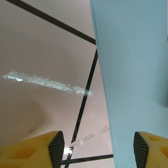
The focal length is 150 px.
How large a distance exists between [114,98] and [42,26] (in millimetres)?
86

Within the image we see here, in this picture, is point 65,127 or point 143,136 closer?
point 143,136

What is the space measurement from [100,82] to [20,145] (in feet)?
0.248

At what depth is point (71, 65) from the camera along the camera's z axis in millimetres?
109

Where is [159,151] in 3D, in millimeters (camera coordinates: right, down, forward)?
(35, 31, 64)

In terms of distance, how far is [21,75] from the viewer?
0.302 feet

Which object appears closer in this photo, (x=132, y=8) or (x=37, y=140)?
(x=37, y=140)

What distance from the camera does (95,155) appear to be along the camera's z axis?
0.445 ft

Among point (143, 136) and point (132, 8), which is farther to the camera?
point (132, 8)

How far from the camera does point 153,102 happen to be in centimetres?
17.8

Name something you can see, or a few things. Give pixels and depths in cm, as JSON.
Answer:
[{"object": "paper", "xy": [134, 69], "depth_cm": 14.8}, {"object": "table", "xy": [35, 69], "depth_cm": 9.6}]

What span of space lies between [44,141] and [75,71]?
0.178ft

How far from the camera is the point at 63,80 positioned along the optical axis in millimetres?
107

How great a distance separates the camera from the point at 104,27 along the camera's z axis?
0.120 meters

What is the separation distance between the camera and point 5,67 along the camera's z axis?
8.7cm

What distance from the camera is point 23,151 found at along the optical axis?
7.4 cm

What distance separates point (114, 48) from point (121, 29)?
0.019 metres

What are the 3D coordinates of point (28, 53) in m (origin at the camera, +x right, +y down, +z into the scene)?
(-0.034, -0.019, 0.092)
